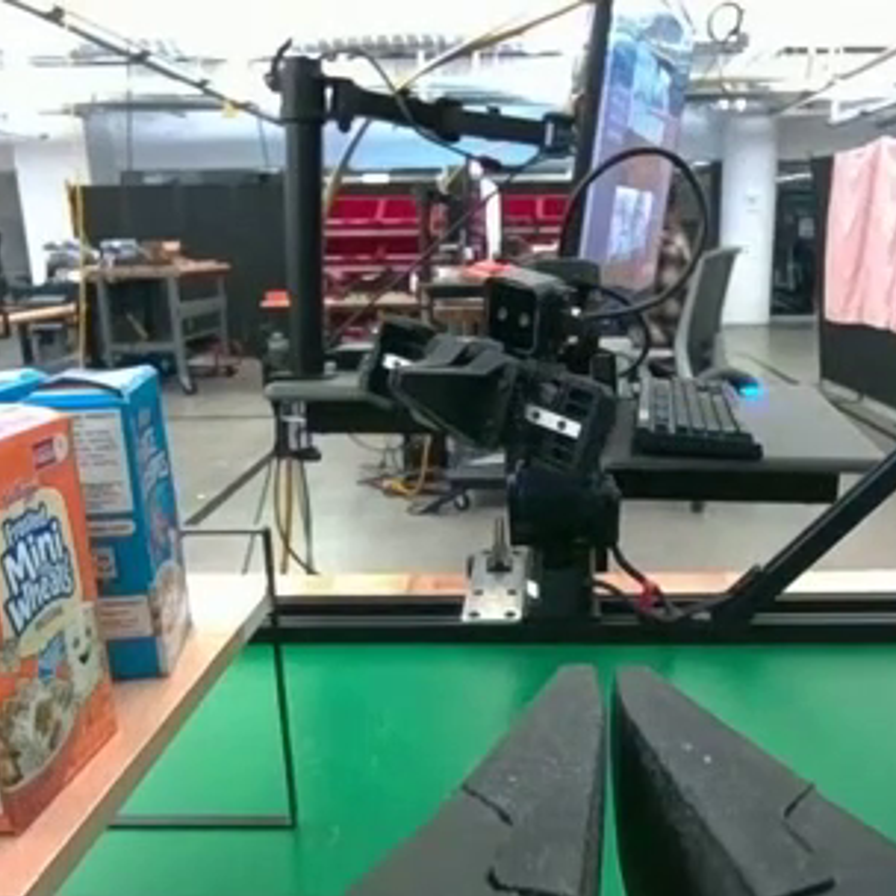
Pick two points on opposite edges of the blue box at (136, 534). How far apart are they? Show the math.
Real size ≈ 12.5 cm
Edge pixels: (86, 372), (175, 660)
Size in the image = sqrt((175 - 86)^2 + (660 - 372)^2) = 301 px
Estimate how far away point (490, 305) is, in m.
0.66
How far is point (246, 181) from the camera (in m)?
4.87
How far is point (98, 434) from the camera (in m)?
0.36
